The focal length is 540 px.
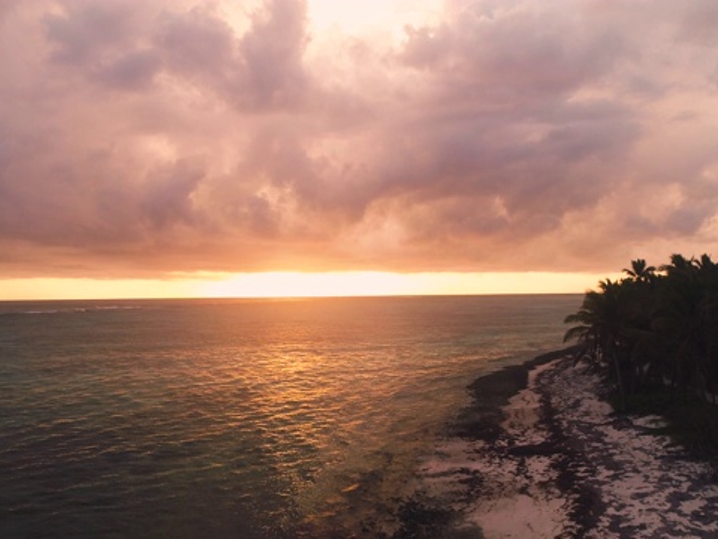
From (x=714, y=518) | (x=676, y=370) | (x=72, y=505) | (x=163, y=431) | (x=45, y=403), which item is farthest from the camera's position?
(x=45, y=403)

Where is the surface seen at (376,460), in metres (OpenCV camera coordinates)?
(1.28, 14.39, 40.83)

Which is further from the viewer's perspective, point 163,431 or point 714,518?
point 163,431

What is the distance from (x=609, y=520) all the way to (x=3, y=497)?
1373 inches

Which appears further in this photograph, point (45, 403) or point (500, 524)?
point (45, 403)

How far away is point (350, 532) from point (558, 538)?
10.3m

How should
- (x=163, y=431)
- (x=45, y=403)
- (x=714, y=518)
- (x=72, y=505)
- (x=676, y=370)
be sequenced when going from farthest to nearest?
(x=45, y=403)
(x=163, y=431)
(x=676, y=370)
(x=72, y=505)
(x=714, y=518)

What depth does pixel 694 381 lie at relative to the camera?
130 feet

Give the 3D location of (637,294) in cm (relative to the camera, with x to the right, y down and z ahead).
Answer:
(2776, 248, 5445)

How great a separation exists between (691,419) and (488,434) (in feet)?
50.3

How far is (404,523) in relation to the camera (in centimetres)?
2904

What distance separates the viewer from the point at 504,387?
229 feet

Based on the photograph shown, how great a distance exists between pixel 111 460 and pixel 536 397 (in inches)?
1745

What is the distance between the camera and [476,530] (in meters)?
27.6

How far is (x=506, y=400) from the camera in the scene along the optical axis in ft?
202

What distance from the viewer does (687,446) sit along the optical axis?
37.3 m

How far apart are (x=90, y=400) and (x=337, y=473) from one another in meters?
39.4

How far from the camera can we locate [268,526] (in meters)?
29.5

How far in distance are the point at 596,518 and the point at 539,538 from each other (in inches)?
151

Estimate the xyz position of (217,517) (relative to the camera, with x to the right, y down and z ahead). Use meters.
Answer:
(-8.02, 14.04, 30.55)

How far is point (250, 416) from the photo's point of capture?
55.8 metres

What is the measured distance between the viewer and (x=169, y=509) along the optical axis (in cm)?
3154
